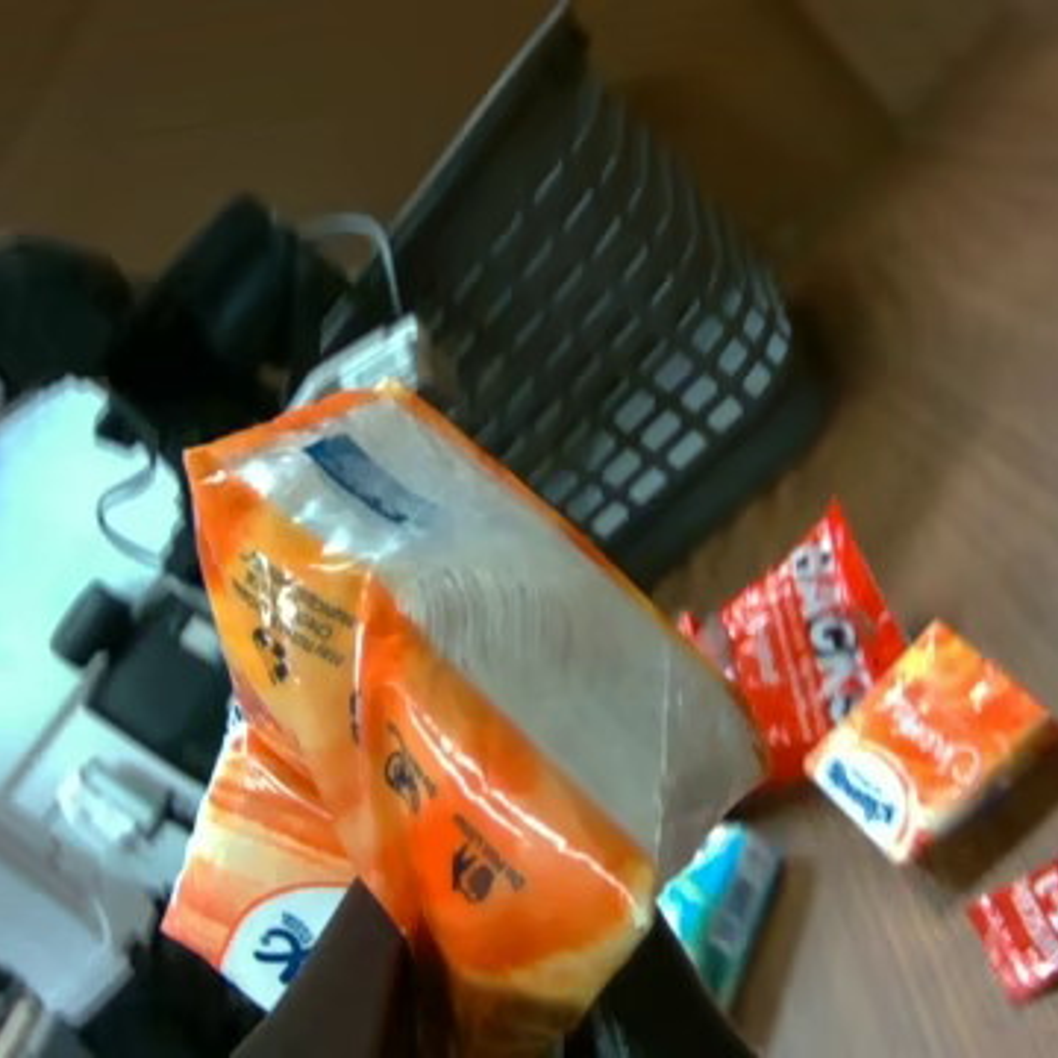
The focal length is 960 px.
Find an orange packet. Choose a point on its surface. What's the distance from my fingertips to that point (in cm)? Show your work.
Where the fingertips would meet: at (500, 878), depth ≈ 9.5 cm
Orange packet: at (944, 733), depth ≈ 32.6 cm
Ahead = object depth - fingertip depth = 32.6 - 9.5 = 23.1 cm
Right of the fingertips ≈ 15.2 cm
Down from the fingertips ≈ 3.6 cm
Total distance = sqrt(ahead^2 + right^2 + down^2) = sqrt(23.1^2 + 15.2^2 + 3.6^2) = 27.9 cm
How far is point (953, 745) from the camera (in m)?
0.323
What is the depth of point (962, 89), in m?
0.729
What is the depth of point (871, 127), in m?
0.812
